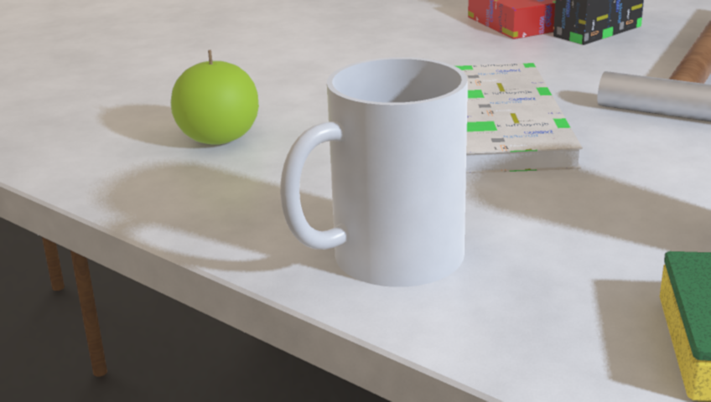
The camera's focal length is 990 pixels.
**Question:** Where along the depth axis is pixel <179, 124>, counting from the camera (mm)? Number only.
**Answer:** 702

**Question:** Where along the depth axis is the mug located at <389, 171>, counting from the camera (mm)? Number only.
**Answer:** 504

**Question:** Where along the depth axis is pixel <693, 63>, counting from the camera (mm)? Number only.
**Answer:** 769

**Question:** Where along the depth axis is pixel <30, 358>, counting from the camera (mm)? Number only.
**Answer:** 2052

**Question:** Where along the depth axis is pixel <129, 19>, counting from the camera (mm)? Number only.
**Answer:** 1024

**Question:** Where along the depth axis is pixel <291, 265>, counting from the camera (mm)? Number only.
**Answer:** 560

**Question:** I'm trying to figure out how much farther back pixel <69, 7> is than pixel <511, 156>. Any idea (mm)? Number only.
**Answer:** 415

